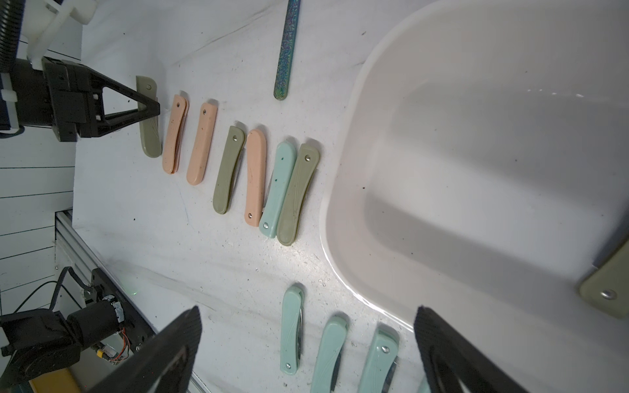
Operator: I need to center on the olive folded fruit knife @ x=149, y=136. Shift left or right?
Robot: left
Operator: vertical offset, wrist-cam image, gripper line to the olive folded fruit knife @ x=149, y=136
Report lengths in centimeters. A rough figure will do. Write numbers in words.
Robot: two centimetres up
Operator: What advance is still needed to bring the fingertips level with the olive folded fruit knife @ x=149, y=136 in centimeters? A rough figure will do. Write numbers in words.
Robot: twenty-five centimetres
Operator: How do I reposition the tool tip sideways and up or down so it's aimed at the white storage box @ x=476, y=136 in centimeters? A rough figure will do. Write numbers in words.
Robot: twelve centimetres to the right, five centimetres up
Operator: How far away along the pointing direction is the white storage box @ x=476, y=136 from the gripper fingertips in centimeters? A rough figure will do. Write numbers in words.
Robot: ten centimetres
